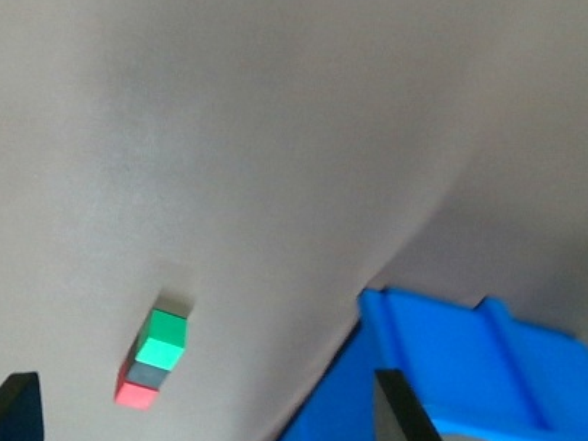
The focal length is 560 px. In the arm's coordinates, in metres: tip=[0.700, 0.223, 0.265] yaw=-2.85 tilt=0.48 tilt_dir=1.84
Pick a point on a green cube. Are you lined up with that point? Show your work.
Green cube: pixel (161, 338)
Going straight down, the gripper lands at: (228, 42)
Gap right in the picture ≈ -0.065 m
Gap up in the picture ≈ -0.266 m
Picture right, in the arm's axes = (cos(yaw), sin(yaw)) = (cos(-2.85), sin(-2.85)) = (-0.958, -0.287)
Picture up, in the arm's axes = (-sin(yaw), cos(yaw)) = (0.287, -0.958)
Move = gap right × picture right + gap up × picture up = -0.065 × (-0.958, -0.287) + (-0.266) × (0.287, -0.958) = (-0.014, 0.273) m
Target = tip + move = (0.700, 0.223) + (-0.014, 0.273) = (0.686, 0.496) m
Length of the move = √((-0.014)² + 0.273²) = 0.273 m
Lined up (within 0.02 m)? 0.273 ≥ 0.02, so no
